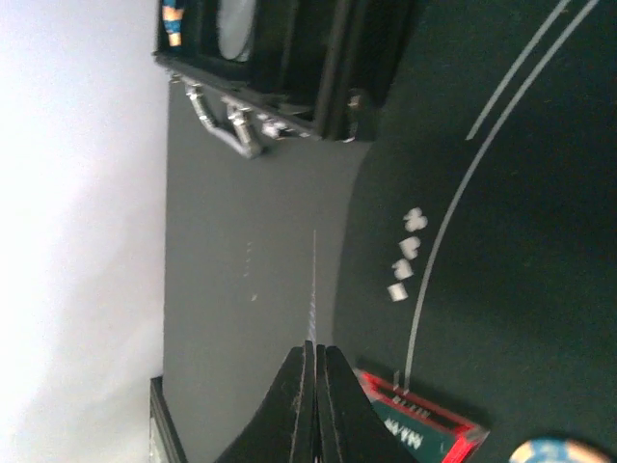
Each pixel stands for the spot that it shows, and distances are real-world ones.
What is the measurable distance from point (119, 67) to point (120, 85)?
22mm

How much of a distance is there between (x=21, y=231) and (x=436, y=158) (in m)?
0.543

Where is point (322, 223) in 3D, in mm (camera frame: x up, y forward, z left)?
(5, 205, -10)

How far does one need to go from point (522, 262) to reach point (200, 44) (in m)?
0.277

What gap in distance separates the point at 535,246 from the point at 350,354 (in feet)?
0.350

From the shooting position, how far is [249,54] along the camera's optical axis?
0.708 ft

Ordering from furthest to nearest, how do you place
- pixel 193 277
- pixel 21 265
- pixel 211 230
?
pixel 21 265
pixel 193 277
pixel 211 230

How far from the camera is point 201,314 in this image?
398 mm

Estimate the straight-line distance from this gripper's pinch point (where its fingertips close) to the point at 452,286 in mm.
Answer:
67

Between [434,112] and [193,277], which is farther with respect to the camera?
[193,277]

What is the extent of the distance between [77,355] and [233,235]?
44.3 cm

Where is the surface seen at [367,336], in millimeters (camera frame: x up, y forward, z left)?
(-49, 177, -30)

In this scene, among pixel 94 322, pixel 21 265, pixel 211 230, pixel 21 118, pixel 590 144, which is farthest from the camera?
pixel 94 322

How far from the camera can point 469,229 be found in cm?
12.9

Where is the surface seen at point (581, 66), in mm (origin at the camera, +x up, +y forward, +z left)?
(44, 99, -74)

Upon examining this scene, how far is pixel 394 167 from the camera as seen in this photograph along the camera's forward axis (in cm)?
15.8

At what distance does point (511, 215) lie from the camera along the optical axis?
0.385 ft

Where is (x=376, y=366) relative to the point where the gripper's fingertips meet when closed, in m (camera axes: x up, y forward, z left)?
(-0.028, 0.078, -0.030)

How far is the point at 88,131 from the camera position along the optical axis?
485 millimetres

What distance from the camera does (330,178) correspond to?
197 mm

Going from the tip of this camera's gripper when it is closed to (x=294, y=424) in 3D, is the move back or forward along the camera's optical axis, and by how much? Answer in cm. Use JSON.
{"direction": "back", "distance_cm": 3.9}

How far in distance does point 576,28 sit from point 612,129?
3.0cm

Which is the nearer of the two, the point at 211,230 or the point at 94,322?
the point at 211,230

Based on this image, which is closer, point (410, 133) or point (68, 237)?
point (410, 133)

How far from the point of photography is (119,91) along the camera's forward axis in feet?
1.599

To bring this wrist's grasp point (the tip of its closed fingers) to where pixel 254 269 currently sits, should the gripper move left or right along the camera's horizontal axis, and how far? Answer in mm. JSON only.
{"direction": "left", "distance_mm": 39}

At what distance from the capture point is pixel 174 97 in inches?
17.14
